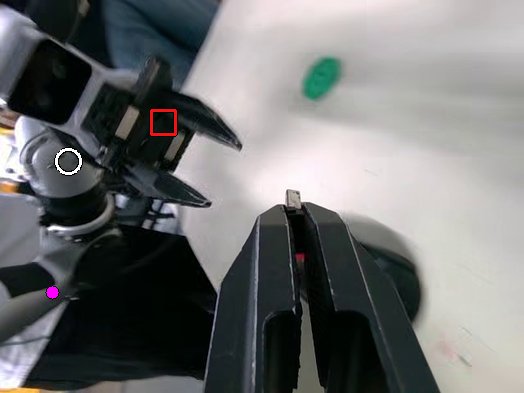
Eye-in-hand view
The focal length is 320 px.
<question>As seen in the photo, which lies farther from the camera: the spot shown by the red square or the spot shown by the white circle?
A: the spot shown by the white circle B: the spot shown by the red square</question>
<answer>A: the spot shown by the white circle</answer>
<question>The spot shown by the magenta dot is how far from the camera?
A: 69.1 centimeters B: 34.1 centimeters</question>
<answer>B: 34.1 centimeters</answer>
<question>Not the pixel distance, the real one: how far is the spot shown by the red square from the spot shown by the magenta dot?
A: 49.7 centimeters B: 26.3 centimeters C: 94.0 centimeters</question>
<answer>B: 26.3 centimeters</answer>
